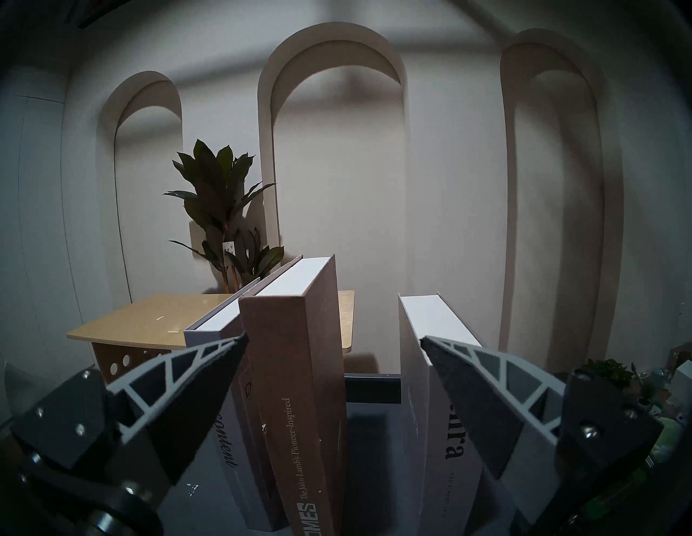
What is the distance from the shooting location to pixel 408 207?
149.0 cm

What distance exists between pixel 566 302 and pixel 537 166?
2.903 feet

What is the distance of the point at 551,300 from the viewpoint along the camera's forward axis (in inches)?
59.75

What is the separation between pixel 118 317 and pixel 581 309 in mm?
2654

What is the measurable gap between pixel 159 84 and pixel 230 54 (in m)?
0.69

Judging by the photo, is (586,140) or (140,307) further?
(586,140)

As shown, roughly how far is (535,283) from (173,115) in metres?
2.60

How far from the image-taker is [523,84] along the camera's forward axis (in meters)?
1.32

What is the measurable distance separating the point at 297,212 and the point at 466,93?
113.7 cm

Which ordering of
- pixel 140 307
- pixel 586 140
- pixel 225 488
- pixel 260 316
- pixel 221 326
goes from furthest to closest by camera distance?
pixel 586 140
pixel 140 307
pixel 225 488
pixel 221 326
pixel 260 316

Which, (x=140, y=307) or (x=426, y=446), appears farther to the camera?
(x=140, y=307)

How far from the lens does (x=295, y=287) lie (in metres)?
0.17

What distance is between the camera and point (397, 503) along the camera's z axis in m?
0.25

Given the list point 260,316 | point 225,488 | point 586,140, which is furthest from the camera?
point 586,140

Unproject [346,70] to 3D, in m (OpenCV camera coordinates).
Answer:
(0.032, -1.149, 1.427)

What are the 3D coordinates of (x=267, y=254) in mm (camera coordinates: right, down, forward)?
(-402, -64, 1420)

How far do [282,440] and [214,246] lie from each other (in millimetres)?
1295

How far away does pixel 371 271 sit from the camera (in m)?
1.62

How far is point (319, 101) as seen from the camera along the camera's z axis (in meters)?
1.48

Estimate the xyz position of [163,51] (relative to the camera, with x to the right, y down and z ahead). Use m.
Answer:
(-1.128, -1.365, 1.325)

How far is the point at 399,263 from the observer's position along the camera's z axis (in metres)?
1.59

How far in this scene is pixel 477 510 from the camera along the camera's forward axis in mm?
221

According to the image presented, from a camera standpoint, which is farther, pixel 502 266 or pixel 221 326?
pixel 502 266
